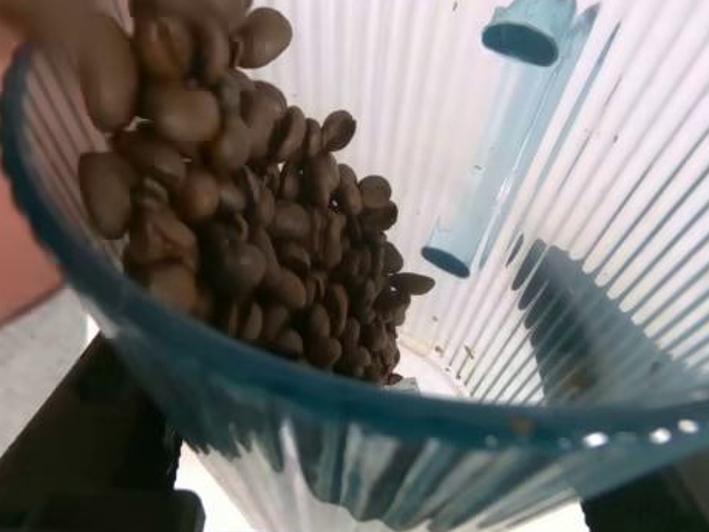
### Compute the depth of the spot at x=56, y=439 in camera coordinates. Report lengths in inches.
About 3 inches from the camera.

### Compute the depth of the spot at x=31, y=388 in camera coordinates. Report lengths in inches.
About 9 inches from the camera.

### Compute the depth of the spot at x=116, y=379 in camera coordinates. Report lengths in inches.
About 3 inches from the camera.

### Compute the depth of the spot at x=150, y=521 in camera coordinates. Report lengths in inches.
About 2 inches from the camera.

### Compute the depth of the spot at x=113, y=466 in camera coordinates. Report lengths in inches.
About 3 inches from the camera.

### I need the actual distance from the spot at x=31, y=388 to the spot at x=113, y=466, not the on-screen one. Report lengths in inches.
It's about 8 inches.

